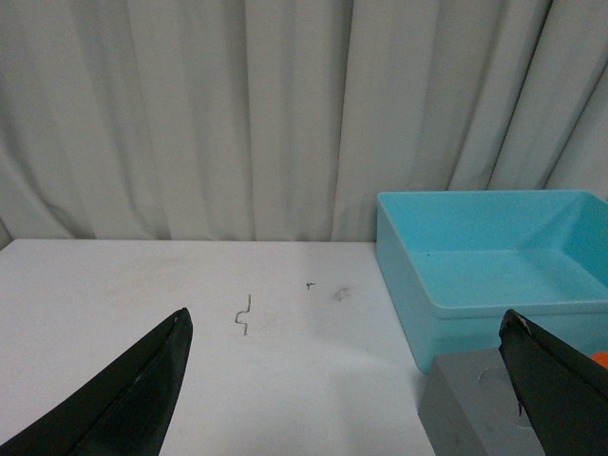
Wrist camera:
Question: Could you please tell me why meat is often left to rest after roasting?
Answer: Resting helps the meat hold on to its juices when it is carved.

Question: At what distance from the camera does the blue box at pixel <493, 262> appear?
Answer: 56.5 cm.

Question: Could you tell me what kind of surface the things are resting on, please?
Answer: They are resting on a flat, whitish tabletop.

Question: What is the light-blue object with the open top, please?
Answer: It is an open bin or box.

Question: Which sits further from the lens, the spot at pixel <171, 406> or the spot at pixel <584, 187>?
Answer: The spot at pixel <584, 187>.

Question: How far into the scene is the point at pixel <475, 404>, counting from the camera?
Answer: 27.5 cm.

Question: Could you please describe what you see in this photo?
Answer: A light-coloured tabletop stands in front of a pale grey curtain, with a few dark marks on its surface. On the right are an open light-blue bin and a grey block-like object, with a bit of something orange at the edge. Two dark gripper fingers reach in from the lower part of the view.

Question: How far is the spot at pixel <33, 252> to the spot at pixel <236, 53>?
Answer: 43.1 cm.

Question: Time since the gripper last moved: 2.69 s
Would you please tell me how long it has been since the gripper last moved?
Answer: It has been 2.69 seconds since the gripper last moved.

